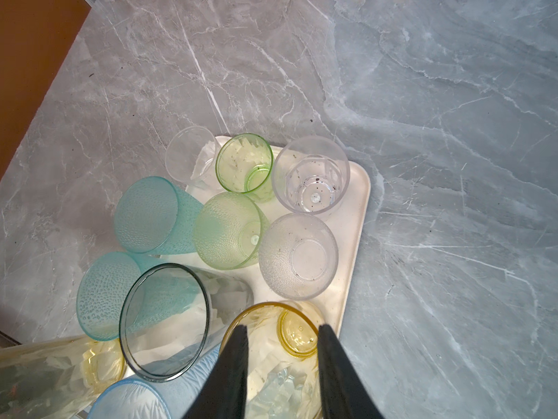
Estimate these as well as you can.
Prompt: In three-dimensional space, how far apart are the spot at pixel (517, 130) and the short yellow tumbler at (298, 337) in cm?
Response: 37.6

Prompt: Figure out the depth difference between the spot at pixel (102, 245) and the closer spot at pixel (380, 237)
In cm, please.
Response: 10.2

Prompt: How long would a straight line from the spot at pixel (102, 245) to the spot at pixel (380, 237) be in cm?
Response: 44.0

